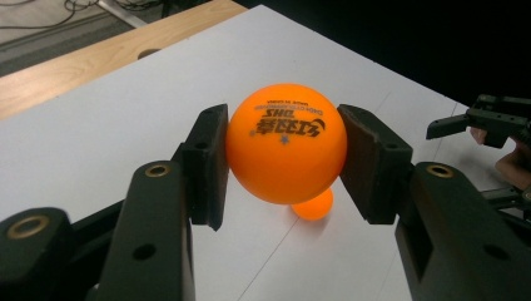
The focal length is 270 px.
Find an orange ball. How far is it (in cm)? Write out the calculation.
Pixel: (312, 210)
Opposite edges: (297, 215), (332, 200)
Apparent span = √((332 − 297)² + (215 − 200)²) = 38 px
Physical span ≈ 3.4 cm
Depth = focal length × physical span ÷ apparent span = 270 × 3.4 ÷ 38 = 24.2 cm
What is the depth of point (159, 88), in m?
0.347
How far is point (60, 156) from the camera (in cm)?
26.6
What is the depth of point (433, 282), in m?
0.061
